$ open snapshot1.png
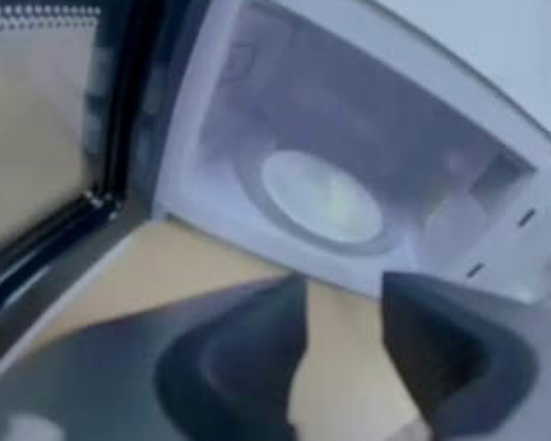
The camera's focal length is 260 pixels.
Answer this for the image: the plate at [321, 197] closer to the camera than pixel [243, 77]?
Yes
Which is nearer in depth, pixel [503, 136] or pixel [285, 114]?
Pixel [503, 136]
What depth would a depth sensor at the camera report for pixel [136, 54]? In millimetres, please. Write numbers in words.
One hundred twenty millimetres
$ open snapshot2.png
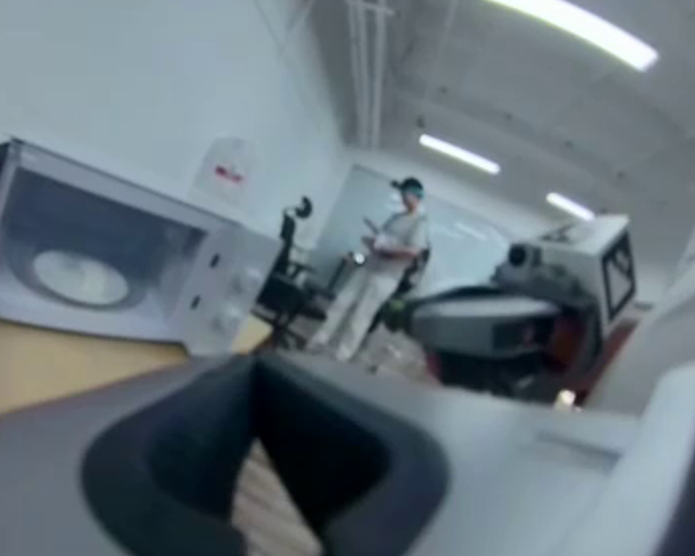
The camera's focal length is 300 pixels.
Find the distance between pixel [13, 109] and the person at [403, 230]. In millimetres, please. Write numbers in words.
Two thousand two hundred twelve millimetres
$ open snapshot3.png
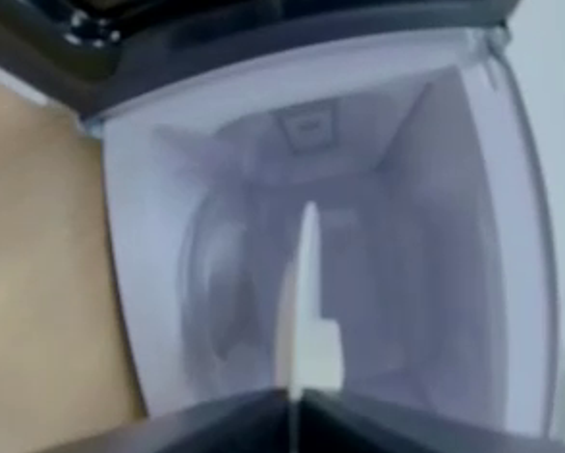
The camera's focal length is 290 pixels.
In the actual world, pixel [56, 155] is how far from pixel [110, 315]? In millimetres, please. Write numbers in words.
Ninety-nine millimetres
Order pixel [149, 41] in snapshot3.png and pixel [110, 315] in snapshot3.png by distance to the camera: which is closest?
Pixel [149, 41] in snapshot3.png
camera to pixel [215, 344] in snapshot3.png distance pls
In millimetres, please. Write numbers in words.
One hundred seventy-one millimetres
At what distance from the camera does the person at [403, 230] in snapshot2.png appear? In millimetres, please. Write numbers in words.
Two thousand one hundred seventy-seven millimetres
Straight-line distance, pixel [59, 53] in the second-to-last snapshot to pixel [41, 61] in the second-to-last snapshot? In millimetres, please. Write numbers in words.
Seventy-one millimetres
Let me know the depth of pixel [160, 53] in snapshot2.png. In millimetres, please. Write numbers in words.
Eight hundred seventy-two millimetres
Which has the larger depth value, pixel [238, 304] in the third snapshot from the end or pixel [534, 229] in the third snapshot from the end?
Pixel [534, 229] in the third snapshot from the end
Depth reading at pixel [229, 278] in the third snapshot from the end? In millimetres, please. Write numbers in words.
Two hundred fifty-five millimetres
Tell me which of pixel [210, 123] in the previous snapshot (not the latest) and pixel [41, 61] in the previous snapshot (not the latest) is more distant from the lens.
Pixel [210, 123] in the previous snapshot (not the latest)
